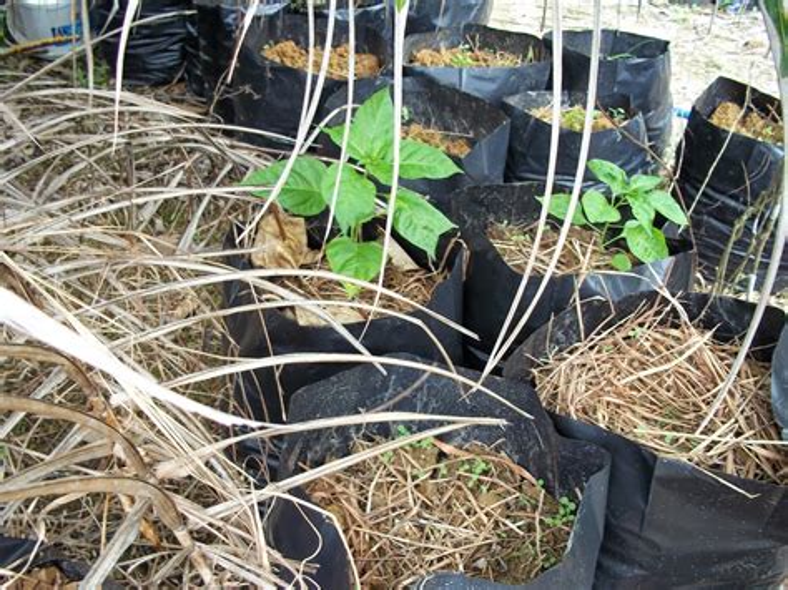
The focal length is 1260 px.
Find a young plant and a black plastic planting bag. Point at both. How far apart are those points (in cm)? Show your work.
Young plant: pixel (364, 190), depth ~ 143.8 cm
Black plastic planting bag: pixel (559, 286), depth ~ 153.8 cm
Offset in the image plane ~ 25.9 cm
Depth offset = 153.8 - 143.8 = 10.0 cm
Total distance = sqrt(offset in the image plane**2 + depth offset**2) = sqrt(25.9**2 + 10.0**2) = 27.8 cm
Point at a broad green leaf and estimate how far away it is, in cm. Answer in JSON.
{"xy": [413, 163], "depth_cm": 148.1}
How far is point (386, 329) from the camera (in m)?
1.45
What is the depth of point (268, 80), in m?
2.14
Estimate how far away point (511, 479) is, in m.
1.41
